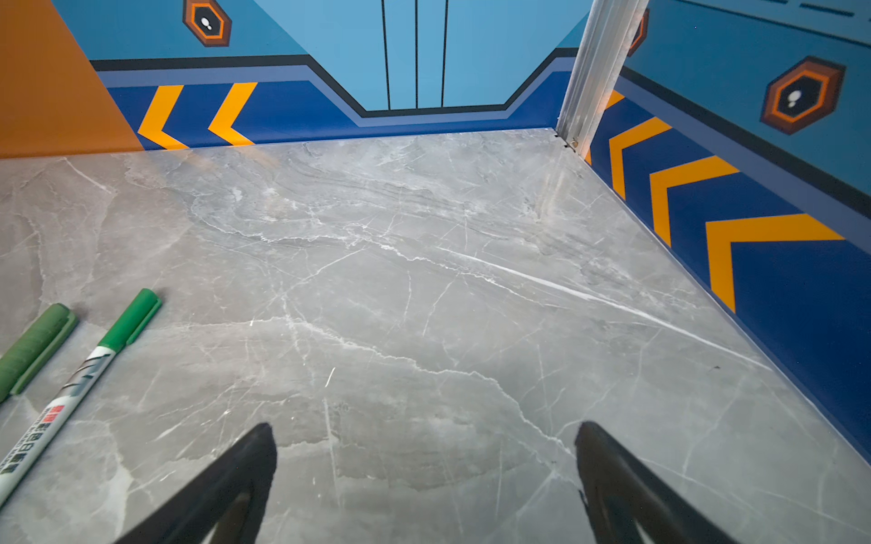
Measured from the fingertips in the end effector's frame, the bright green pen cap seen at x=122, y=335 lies 19.4 centimeters to the left, 3.6 centimeters down and 9.1 centimeters forward.
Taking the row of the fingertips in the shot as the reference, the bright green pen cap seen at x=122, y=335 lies above it.
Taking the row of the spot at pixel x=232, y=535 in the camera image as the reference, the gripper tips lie above it.
